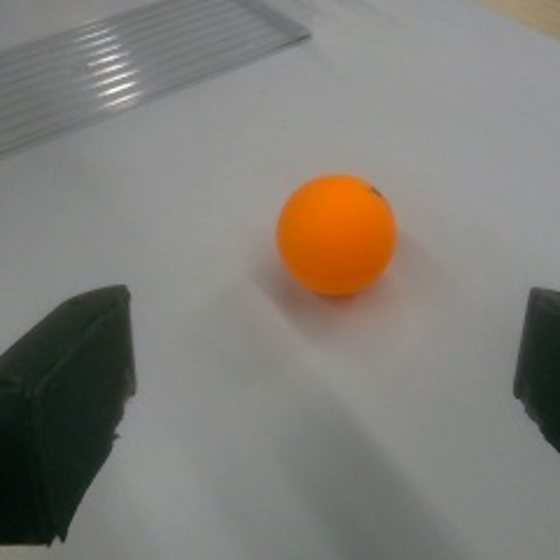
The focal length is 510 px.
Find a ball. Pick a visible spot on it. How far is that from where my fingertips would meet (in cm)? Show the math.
Where the fingertips would meet: pixel (319, 309), depth ~ 11.2 cm
Ball: pixel (337, 234), depth ~ 15.8 cm
Forward = object depth - fingertip depth = 15.8 - 11.2 = 4.6 cm
Right of the fingertips ~ 0.9 cm
Down from the fingertips ~ -2.1 cm
Straight-line distance = sqrt(forward**2 + right**2 + down**2) = sqrt(4.6**2 + 0.9**2 + (-2.1)**2) = 5.1 cm
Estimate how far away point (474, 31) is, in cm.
30.1
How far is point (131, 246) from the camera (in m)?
0.200
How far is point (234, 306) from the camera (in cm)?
18.2
